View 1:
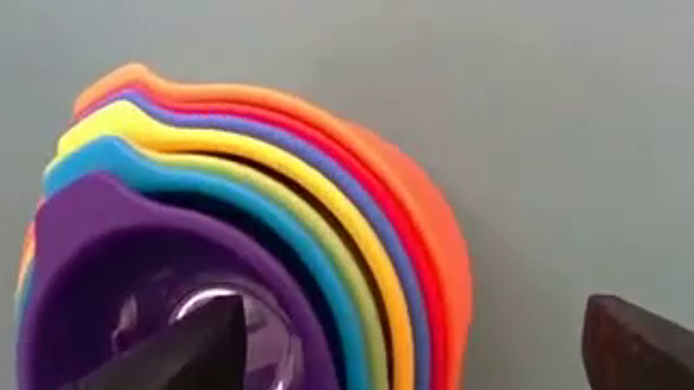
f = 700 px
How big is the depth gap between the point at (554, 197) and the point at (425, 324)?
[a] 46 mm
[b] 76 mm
a
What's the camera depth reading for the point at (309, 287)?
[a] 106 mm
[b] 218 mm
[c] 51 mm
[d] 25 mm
a
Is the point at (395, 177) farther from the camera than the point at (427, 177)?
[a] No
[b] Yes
a
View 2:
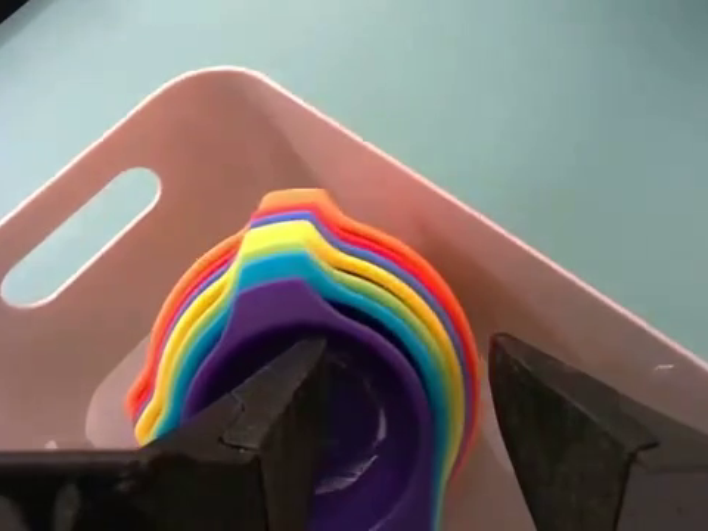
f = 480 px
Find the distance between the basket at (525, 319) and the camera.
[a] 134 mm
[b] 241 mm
a
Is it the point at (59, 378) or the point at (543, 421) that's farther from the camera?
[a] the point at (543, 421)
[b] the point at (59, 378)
b
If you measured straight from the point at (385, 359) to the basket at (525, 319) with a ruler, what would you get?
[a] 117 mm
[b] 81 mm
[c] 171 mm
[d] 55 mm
d
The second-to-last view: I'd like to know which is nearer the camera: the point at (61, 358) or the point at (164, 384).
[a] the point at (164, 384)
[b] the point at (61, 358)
a
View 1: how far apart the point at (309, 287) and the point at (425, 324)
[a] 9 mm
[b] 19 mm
b
